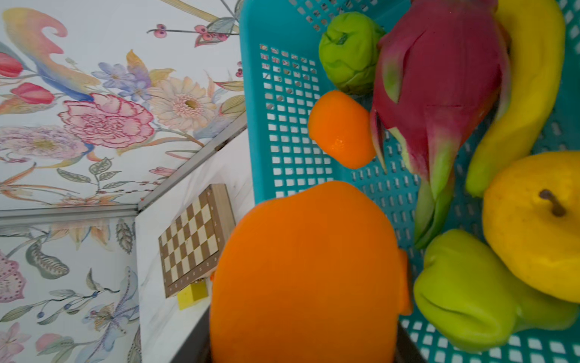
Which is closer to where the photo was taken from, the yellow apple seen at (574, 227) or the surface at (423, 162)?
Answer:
The yellow apple seen at (574, 227)
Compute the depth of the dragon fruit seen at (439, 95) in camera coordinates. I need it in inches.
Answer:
6.2 in
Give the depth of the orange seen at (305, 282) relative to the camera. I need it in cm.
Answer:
7.1 cm
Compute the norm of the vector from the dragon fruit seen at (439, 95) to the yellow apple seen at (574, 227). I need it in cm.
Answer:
9.3 cm
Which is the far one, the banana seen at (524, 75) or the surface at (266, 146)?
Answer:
The surface at (266, 146)
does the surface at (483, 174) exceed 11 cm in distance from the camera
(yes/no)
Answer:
Yes
